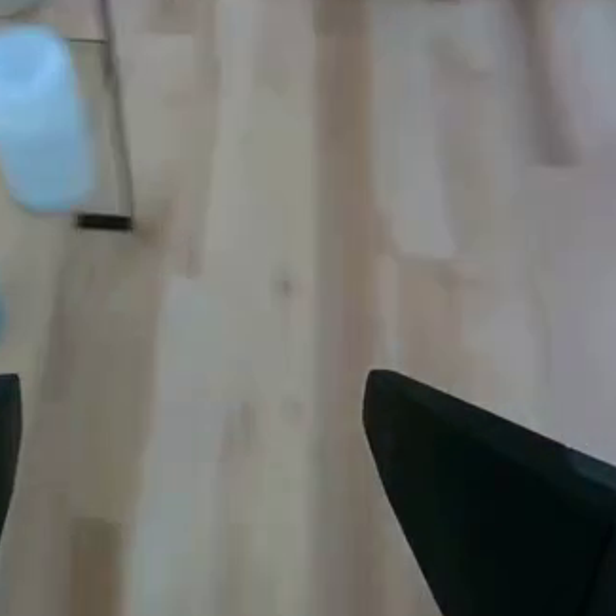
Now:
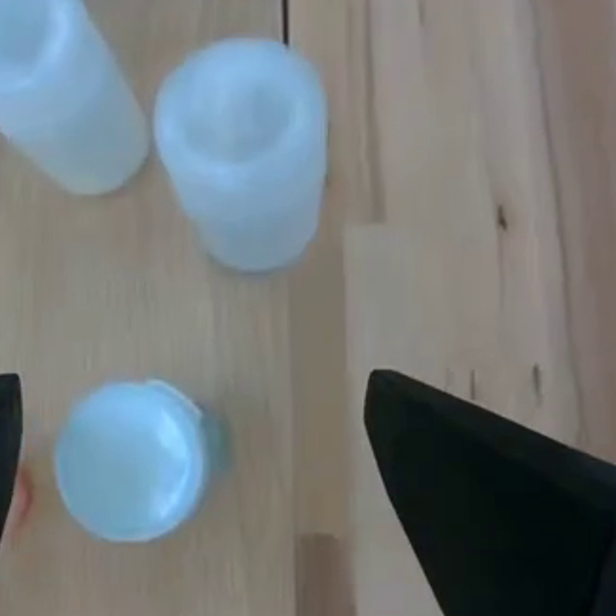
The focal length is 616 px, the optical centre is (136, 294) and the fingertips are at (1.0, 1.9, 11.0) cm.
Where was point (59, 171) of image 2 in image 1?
out of view
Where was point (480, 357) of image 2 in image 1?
[257, 388]
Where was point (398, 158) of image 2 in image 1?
[215, 233]
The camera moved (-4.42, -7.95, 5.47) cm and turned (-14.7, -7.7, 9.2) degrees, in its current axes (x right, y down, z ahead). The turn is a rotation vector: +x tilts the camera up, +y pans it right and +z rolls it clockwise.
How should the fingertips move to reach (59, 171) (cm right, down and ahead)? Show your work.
Match in image 1: out of view, so can't triangulate
Estimated depth ≈ 16.3 cm
Right of the camera = (x - centre x) * depth / focal length = (59 - 136) * 16.3 / 616 = -2.0 cm
Down from the camera = (y - centre y) * depth / focal length = (171 - 294) * 16.3 / 616 = -3.3 cm
From the fingertips = (right, down, depth) - fingertips = (-2.0, -3.3, 16.3) - (1.0, 1.9, 11.0) = (-3.0, -5.2, 5.3) cm
Is that point where the fingertips would close? no
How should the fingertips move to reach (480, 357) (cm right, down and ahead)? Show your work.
Match in image 1: (257, 388)
Lens distortion: small
With the camera's turn undone = (257, 388) rotated by (14.7, 7.7, -9.2) degrees = (347, 202)
Parallax in y = 202 - 357 = -155 px
Pixels from centre = 202 - 294 = -92 px
Depth = (focal length * move down - pixels from centre * move ahead) / parallax = (616 * (-7.95) - (-92) * 5.47) / (-155) = (-4897.2 - (-503.24)) / (-155) = -4393.96 / (-155) = 28.3 cm
Right of the camera = (x - centre x) * depth / focal length = (480 - 136) * 28.3 / 616 = 15.8 cm
Down from the camera = (y - centre y) * depth / focal length = (357 - 294) * 28.3 / 616 = 2.9 cm
From the fingertips = (right, down, depth) - fingertips = (15.8, 2.9, 28.3) - (1.0, 1.9, 11.0) = (14.8, 1.0, 17.3) cm
Is that point where the fingertips would close? no
